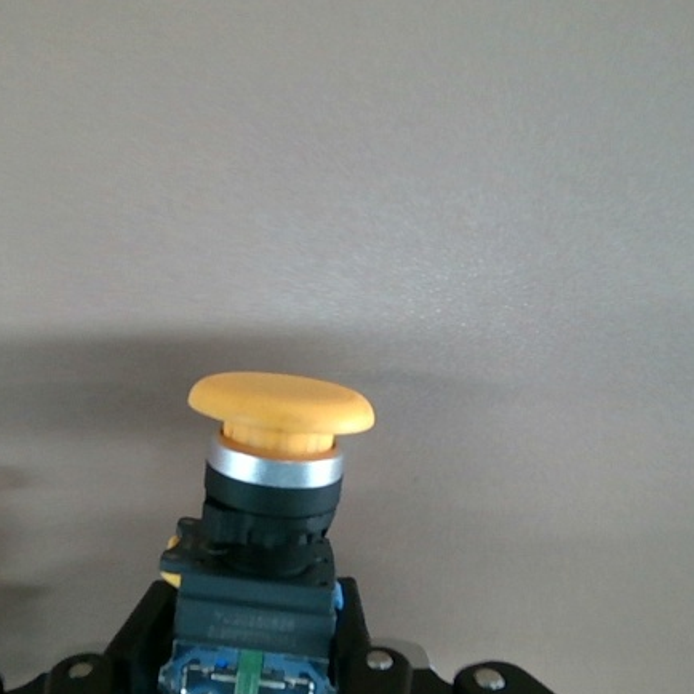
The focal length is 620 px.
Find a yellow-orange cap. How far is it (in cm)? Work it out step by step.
Location: (275, 414)
Edges: (199, 411), (373, 421)
Apparent span = √((373 - 199)² + (421 - 411)²) = 174 px
Actual span ≈ 3.8 cm
Depth = focal length × actual span / apparent span = 620 × 3.8 / 174 = 13.5 cm
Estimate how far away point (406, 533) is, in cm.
19.4
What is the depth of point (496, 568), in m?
0.20
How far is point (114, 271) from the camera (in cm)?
18.3
